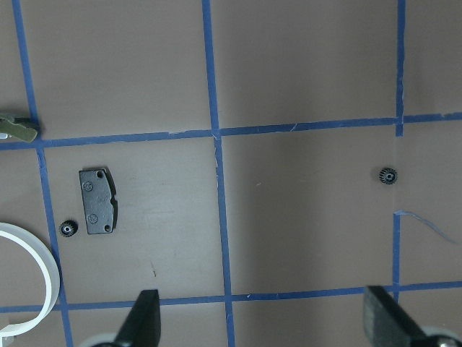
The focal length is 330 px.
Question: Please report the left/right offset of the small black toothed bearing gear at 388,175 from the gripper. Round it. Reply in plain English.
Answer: For the small black toothed bearing gear at 388,175: 19 centimetres to the right.

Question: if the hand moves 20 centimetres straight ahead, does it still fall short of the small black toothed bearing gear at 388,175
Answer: yep

